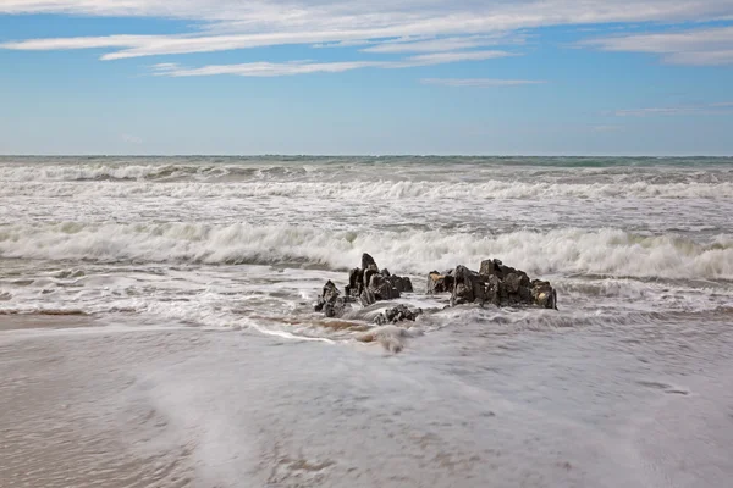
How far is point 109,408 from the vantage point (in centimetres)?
355

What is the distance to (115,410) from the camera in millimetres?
3516

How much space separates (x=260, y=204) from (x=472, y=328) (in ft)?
41.3

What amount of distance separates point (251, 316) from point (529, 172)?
85.2ft

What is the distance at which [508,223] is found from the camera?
12.5 meters

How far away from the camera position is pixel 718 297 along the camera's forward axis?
269 inches

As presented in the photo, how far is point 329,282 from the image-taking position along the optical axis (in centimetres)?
656

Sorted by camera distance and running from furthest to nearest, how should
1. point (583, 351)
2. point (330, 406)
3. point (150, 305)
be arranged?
1. point (150, 305)
2. point (583, 351)
3. point (330, 406)

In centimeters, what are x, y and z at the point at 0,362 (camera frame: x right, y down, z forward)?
(-243, 79, 439)

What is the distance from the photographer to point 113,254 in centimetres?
1004

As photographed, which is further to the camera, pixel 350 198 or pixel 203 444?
pixel 350 198

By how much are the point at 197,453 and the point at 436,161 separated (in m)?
41.8

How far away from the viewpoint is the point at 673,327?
5.51 metres

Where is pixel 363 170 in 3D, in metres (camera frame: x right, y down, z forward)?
(-0.15, -3.71, 33.09)

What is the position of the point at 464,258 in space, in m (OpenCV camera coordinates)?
(1.38, 0.20, 9.27)

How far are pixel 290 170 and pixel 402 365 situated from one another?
29.5m

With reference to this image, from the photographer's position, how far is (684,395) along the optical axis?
3822mm

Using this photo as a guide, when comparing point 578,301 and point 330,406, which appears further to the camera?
point 578,301

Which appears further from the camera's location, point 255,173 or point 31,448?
point 255,173

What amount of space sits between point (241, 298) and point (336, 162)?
35.4 m

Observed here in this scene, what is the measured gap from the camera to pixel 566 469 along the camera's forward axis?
2836 mm

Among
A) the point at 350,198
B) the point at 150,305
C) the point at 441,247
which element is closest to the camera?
the point at 150,305

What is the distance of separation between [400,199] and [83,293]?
1271cm
